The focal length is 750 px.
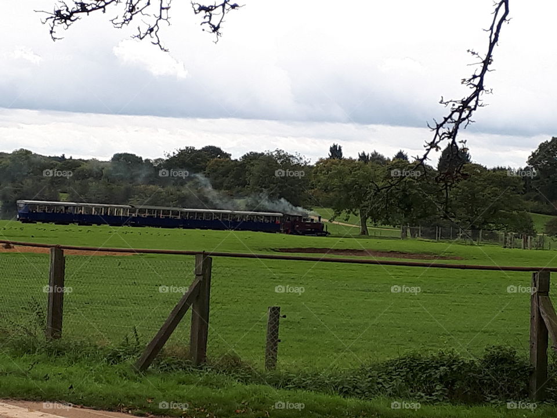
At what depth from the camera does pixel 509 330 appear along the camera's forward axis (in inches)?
657

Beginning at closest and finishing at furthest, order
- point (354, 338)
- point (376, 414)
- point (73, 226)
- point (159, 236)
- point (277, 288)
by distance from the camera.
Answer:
1. point (376, 414)
2. point (354, 338)
3. point (277, 288)
4. point (159, 236)
5. point (73, 226)

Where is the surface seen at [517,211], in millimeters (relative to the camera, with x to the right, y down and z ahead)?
(23145, 252, 73000)

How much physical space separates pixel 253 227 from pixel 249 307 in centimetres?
5808

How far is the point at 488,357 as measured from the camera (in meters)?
8.48

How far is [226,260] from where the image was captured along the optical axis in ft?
107

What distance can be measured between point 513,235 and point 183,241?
3154 centimetres

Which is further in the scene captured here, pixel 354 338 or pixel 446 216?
pixel 354 338

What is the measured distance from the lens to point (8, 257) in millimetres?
30875

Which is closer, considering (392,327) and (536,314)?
(536,314)

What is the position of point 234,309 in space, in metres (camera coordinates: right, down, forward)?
(-1.05, 2.39, 18.06)

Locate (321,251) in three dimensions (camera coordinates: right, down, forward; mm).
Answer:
(2910, 2871, 50812)

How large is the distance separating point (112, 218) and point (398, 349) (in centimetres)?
6003

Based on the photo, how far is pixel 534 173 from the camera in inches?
1784

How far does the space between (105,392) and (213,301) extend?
11675mm

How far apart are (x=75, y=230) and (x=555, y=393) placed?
51.4m

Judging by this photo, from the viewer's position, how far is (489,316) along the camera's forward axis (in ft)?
62.7

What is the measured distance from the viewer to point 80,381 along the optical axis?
8008 millimetres

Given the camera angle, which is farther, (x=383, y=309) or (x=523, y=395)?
(x=383, y=309)

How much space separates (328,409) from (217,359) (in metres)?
2.01

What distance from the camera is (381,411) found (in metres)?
7.46

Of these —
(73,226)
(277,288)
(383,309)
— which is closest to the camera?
(383,309)

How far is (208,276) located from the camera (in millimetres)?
8773
